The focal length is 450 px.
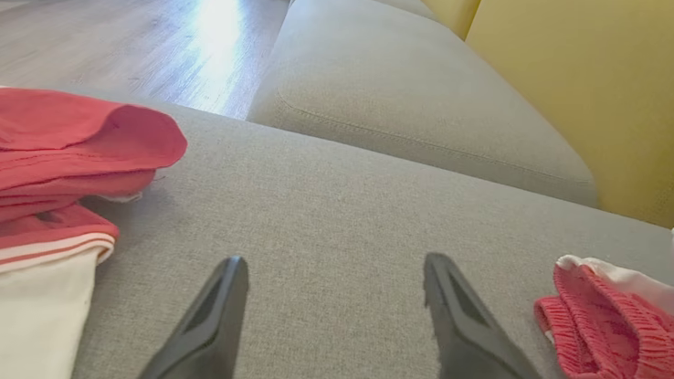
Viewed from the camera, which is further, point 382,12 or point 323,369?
point 382,12

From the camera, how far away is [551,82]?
1.01 metres

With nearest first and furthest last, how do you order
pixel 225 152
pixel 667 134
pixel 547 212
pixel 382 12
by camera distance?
1. pixel 225 152
2. pixel 547 212
3. pixel 667 134
4. pixel 382 12

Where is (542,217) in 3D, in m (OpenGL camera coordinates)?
(0.197, -0.027, -0.425)

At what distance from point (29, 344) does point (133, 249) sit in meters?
0.08

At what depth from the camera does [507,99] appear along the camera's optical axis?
898 millimetres

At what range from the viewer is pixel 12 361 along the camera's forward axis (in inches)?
6.84

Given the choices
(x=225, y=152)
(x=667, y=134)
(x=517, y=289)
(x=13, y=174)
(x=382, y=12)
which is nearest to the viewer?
(x=13, y=174)

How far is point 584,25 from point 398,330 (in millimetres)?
947

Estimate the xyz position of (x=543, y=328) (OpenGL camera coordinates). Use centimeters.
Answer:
(12.8, -8.6, -26.9)

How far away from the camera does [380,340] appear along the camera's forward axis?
0.24 metres

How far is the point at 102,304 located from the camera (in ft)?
0.70

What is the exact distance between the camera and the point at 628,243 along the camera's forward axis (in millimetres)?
424

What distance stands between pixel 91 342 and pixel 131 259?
5.6cm

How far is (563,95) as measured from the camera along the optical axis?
94.4cm

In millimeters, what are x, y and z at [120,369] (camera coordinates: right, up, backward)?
(-96, -80, -189)

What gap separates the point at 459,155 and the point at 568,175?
19.4 cm

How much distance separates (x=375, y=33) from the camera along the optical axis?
40.85 inches

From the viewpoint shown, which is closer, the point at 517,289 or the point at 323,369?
the point at 323,369

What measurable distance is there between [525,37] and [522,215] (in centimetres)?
92.0

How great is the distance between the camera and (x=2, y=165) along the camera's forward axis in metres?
0.21

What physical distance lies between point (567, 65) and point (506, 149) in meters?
0.41

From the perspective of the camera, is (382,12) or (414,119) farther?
(382,12)
